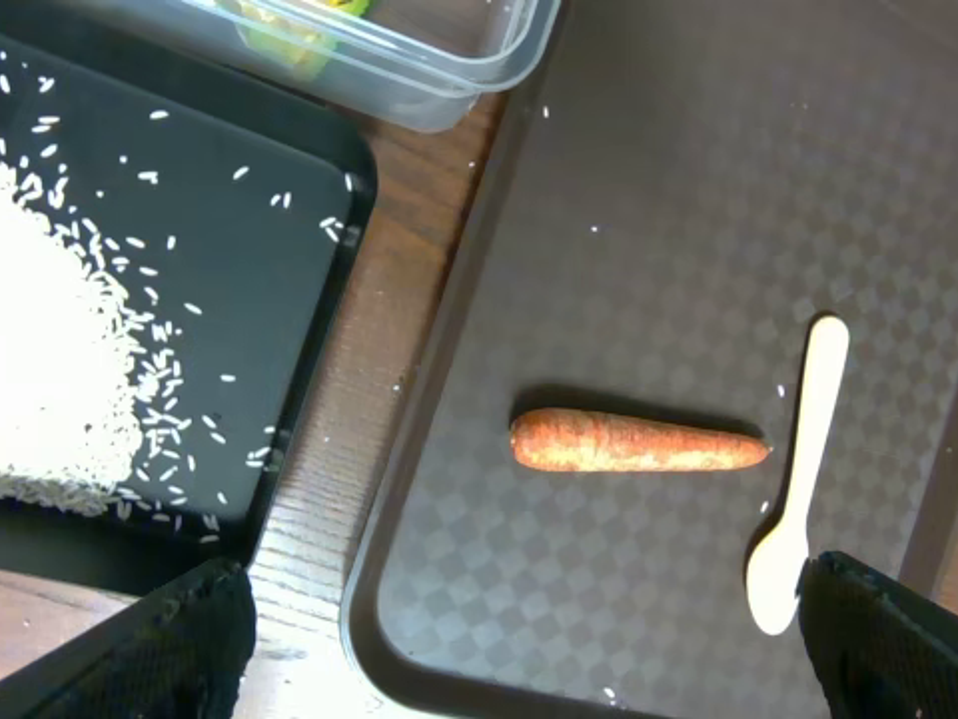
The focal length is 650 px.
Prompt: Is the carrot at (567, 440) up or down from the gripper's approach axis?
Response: down

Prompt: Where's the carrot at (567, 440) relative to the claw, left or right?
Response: right

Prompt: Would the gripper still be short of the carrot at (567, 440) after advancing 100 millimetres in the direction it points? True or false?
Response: true

